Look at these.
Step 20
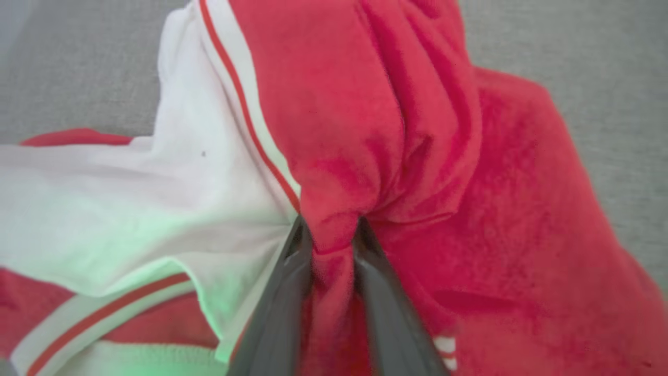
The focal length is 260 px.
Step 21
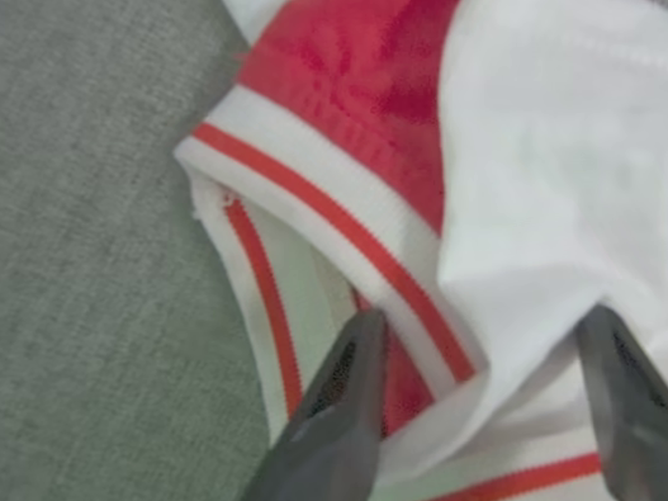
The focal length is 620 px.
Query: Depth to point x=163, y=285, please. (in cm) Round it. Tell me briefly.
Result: It's roughly 15 cm from the lens.
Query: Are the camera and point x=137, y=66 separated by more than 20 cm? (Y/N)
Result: N.
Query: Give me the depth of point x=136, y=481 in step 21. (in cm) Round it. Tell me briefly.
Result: I'd say 15 cm.
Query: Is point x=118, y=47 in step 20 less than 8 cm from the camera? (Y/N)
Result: N.
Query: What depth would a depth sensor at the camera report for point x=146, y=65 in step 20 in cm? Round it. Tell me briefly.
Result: Roughly 15 cm from the viewpoint.
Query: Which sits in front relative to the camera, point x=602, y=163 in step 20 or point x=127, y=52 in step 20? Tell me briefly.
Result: Point x=602, y=163 in step 20 is the nearer one.
